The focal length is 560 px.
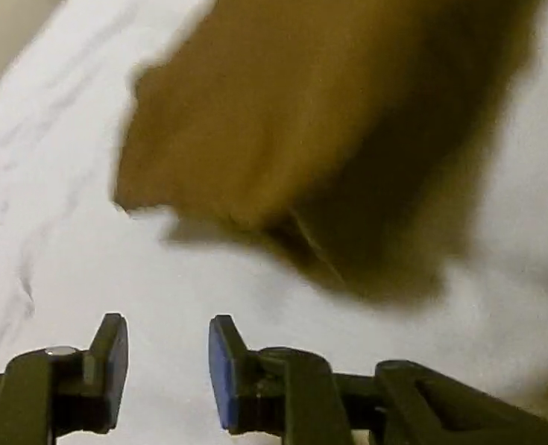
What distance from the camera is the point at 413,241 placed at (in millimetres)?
194

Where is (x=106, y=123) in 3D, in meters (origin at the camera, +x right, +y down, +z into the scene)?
(-0.153, -0.092, 0.499)

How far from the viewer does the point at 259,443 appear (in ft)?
0.616

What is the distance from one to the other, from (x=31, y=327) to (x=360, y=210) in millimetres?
266

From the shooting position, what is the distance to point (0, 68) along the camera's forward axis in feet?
6.665

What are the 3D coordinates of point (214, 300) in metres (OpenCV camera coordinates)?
(-0.026, 0.035, 0.249)

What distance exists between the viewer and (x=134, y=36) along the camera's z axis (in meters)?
0.610

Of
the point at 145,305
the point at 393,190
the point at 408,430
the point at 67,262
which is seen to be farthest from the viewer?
the point at 67,262

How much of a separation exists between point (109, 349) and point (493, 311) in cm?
11.5

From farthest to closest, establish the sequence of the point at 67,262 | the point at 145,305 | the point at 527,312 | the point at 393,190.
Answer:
the point at 67,262 > the point at 145,305 > the point at 393,190 > the point at 527,312

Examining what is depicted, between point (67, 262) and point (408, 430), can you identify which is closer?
point (408, 430)

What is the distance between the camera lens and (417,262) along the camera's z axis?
0.188 m

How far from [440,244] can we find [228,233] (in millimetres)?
116

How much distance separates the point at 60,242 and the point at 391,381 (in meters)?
0.373

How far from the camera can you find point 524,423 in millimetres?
76

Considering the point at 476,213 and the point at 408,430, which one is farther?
the point at 476,213

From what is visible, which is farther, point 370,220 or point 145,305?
point 145,305

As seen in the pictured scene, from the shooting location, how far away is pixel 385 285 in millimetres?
193

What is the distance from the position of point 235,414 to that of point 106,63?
604mm

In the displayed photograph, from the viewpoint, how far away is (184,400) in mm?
223

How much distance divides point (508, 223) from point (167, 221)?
0.199 meters

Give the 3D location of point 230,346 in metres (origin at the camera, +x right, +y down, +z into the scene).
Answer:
(-0.009, 0.026, 0.115)

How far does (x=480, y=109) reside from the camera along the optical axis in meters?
0.200
